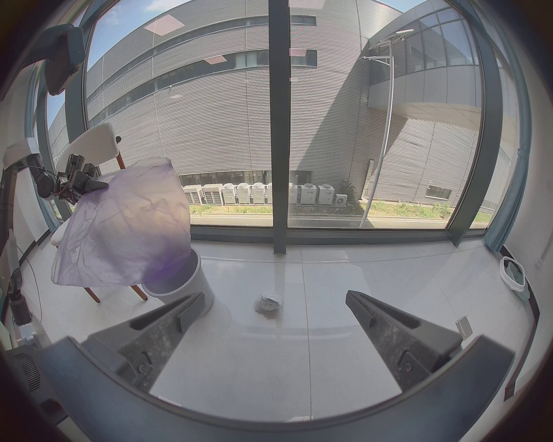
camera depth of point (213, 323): 19 inches
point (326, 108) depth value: 21 inches
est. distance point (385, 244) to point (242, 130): 41 inches
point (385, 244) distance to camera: 32 inches
